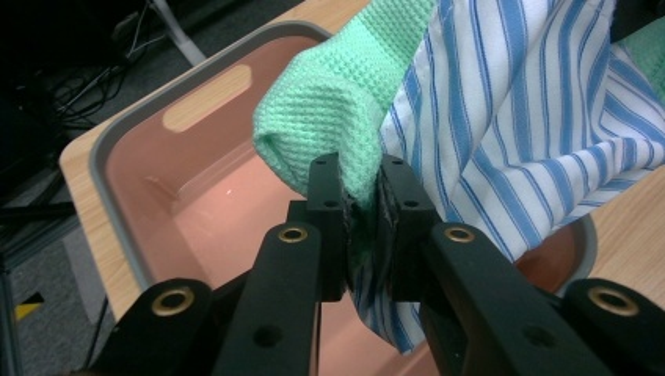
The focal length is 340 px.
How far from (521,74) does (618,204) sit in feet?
0.65

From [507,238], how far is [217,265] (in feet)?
0.73

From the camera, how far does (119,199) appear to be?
0.22 meters

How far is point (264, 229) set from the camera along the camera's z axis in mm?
279

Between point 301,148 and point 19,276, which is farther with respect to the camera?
point 19,276

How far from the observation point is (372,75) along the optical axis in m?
0.10

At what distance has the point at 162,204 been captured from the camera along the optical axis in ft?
0.96

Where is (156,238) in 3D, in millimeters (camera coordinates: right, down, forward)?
(-120, 34, 230)

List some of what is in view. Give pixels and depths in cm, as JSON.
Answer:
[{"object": "green waffle-weave cloth", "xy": [337, 102], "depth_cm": 9.4}, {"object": "slotted handle", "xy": [204, 94], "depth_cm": 27.8}, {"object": "blue-and-white striped cloth", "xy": [519, 118], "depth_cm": 12.3}]

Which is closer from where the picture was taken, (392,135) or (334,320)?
(392,135)

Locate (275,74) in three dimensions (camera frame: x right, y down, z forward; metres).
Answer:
(-0.051, -0.101, 0.302)

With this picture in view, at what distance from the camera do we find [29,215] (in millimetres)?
1104

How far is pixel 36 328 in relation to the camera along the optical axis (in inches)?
38.91

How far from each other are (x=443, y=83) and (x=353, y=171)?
0.04m

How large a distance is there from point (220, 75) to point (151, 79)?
4.916ft

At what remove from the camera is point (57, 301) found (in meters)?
1.02

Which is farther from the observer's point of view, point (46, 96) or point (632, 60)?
point (46, 96)

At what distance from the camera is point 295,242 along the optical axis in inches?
2.78
